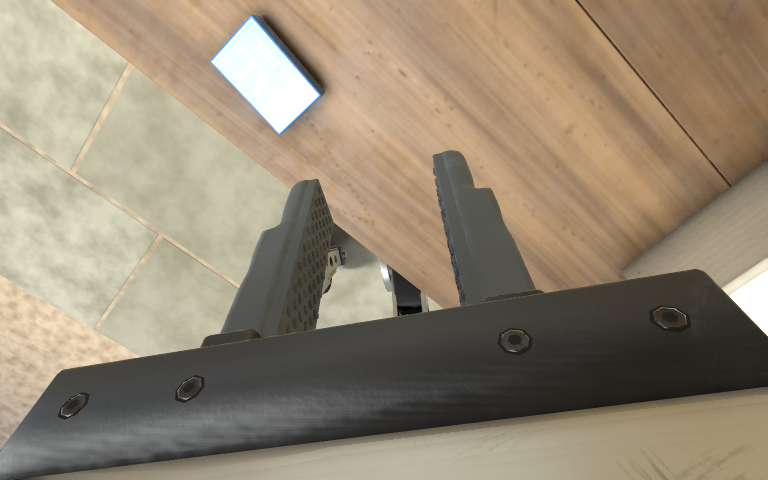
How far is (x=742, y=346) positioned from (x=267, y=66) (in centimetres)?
33.3

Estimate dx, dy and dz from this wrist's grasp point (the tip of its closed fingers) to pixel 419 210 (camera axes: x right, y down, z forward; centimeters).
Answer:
(3.5, -0.9, 23.6)

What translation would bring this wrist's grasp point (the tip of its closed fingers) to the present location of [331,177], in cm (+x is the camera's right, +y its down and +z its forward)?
(-4.7, -3.9, 22.5)

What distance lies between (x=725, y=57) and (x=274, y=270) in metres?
0.395

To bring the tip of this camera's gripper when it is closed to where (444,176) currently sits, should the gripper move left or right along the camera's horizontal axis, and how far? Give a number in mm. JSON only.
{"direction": "right", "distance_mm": 20}

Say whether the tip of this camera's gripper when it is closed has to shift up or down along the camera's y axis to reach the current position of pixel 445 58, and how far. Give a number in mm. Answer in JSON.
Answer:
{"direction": "up", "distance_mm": 126}

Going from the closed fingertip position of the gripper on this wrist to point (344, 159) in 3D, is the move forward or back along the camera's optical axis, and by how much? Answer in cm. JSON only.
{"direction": "forward", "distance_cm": 21.7}

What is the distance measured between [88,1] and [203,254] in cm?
110.3

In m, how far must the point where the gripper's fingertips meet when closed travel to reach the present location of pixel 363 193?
0.232

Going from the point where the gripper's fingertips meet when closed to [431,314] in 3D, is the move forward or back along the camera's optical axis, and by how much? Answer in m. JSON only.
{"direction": "back", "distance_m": 0.085}

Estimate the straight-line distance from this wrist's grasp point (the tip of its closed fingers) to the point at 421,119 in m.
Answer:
0.219

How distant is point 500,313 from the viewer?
6.3 centimetres

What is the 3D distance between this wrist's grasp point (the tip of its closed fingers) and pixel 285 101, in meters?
0.214

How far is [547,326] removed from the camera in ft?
0.195

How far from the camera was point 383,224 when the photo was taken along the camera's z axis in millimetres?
395

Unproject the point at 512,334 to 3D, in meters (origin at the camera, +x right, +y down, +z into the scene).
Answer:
(0.019, 0.014, 0.059)

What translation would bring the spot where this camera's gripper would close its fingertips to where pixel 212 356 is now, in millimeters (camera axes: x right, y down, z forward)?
(-28, 38, -82)

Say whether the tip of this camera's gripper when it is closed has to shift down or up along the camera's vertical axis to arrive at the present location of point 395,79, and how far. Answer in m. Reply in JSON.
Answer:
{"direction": "up", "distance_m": 0.113}

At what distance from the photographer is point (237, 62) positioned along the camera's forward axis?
1.042 ft

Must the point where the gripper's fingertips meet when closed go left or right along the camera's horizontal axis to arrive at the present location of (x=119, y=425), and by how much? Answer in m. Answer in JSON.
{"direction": "left", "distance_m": 0.039}
